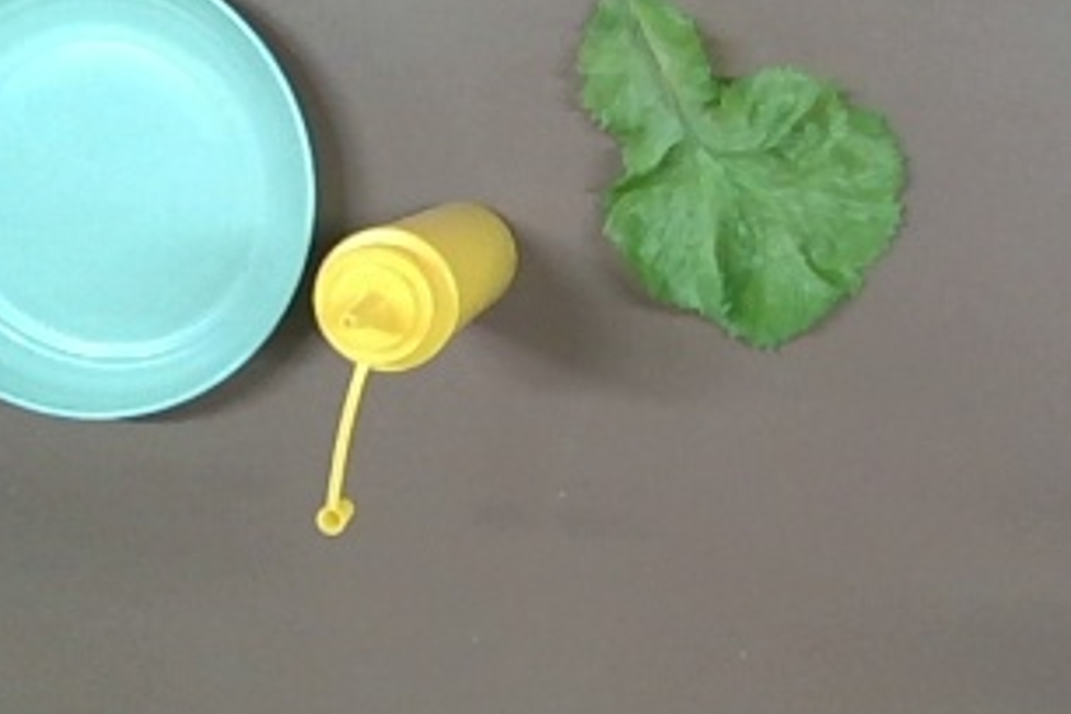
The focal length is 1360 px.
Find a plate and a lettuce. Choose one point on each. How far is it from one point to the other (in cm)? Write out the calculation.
Plate: pixel (78, 173), depth ≈ 57.6 cm
Lettuce: pixel (743, 173), depth ≈ 56.0 cm
Offset in the image plane ≈ 28.3 cm
Depth offset = 57.6 - 56.0 = 1.6 cm
Distance = √(offset in the image plane² + depth offset²) = √(28.3² + 1.6²) = 28.3 cm
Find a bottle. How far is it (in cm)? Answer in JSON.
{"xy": [407, 302], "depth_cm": 43.1}
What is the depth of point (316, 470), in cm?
60.0
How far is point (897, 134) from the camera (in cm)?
56.7
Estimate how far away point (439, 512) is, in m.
0.601
